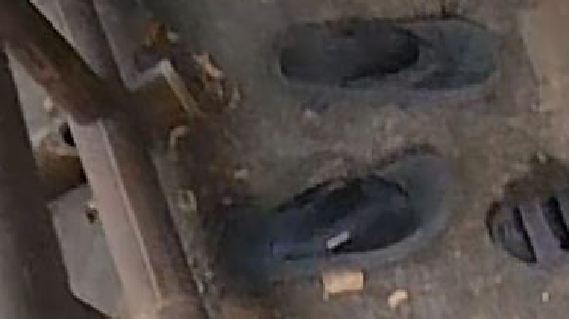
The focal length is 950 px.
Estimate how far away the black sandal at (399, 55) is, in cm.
123.5
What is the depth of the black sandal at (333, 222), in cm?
115.6
